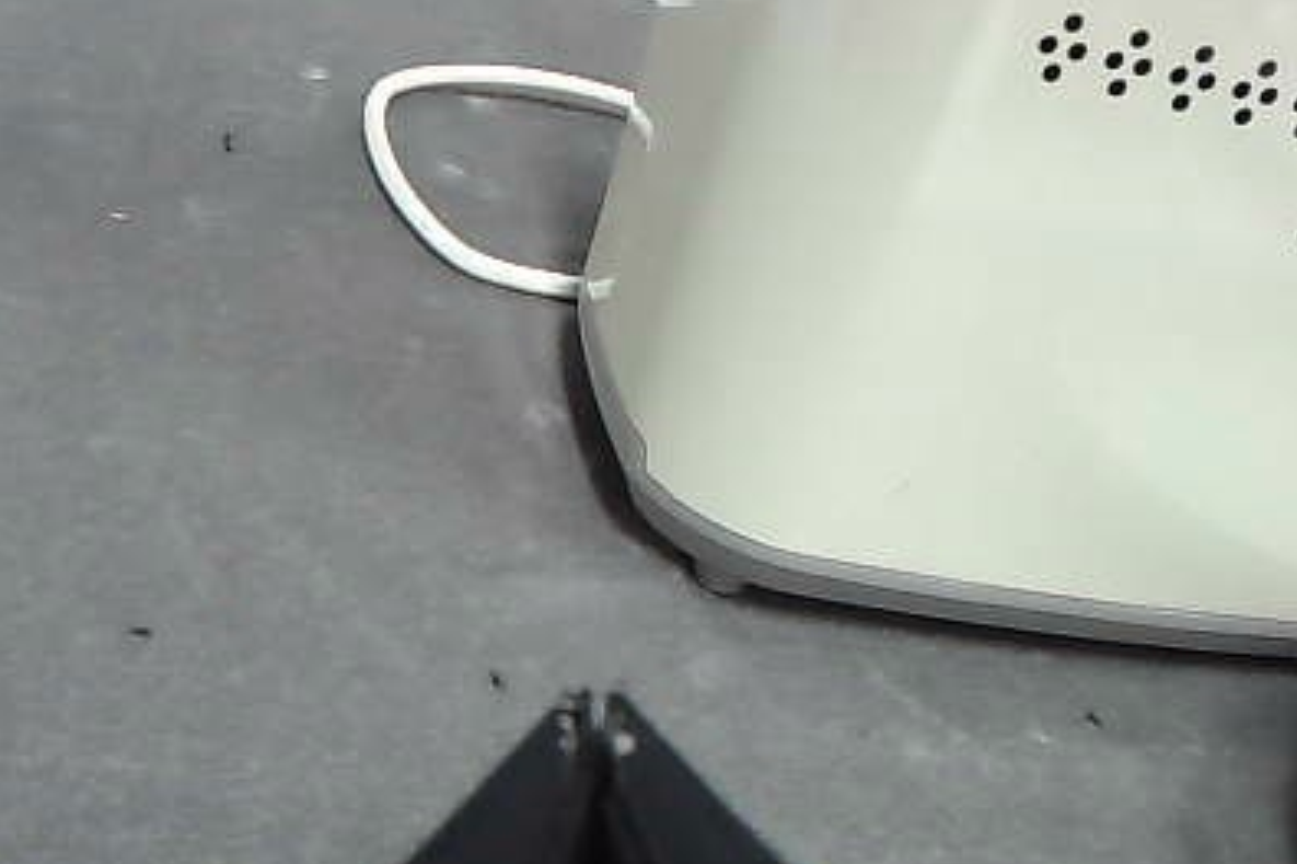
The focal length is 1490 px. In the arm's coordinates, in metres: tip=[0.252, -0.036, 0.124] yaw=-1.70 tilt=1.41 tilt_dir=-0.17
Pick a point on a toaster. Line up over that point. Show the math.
Toaster: at (1104, 251)
Where the gripper would land: below the image
Offset right in the image ≈ 0.108 m
Offset up in the image ≈ 0.180 m
Image right, in the arm's axes = (cos(yaw), sin(yaw)) = (cos(-1.70), sin(-1.70)) = (-0.129, -0.992)
Image up, in the arm's axes = (-sin(yaw), cos(yaw)) = (0.992, -0.129)
Move = offset right × image right + offset up × image up = 0.108 × (-0.129, -0.992) + 0.180 × (0.992, -0.129) = (0.165, -0.130) m
Goal = tip + move = (0.252, -0.036) + (0.165, -0.130) = (0.417, -0.166) m
Length of the move = √(0.165² + (-0.130)²) = 0.210 m
Already lined up (within 0.02 m)? 0.210 ≥ 0.02, so no
